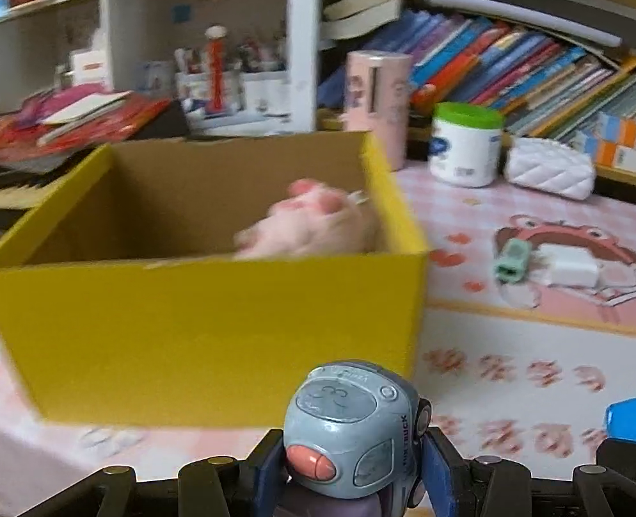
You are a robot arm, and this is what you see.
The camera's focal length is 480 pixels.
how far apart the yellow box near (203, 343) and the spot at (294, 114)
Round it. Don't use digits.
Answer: fifty-six centimetres
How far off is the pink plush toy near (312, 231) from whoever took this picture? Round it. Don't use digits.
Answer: thirty-six centimetres
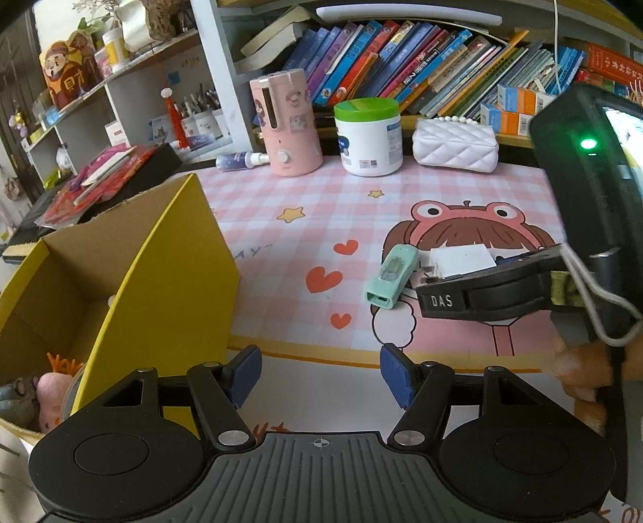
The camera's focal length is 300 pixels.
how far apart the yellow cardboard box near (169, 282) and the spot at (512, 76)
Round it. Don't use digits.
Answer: fifty-eight centimetres
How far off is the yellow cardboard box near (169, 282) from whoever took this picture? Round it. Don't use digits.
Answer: sixteen centimetres
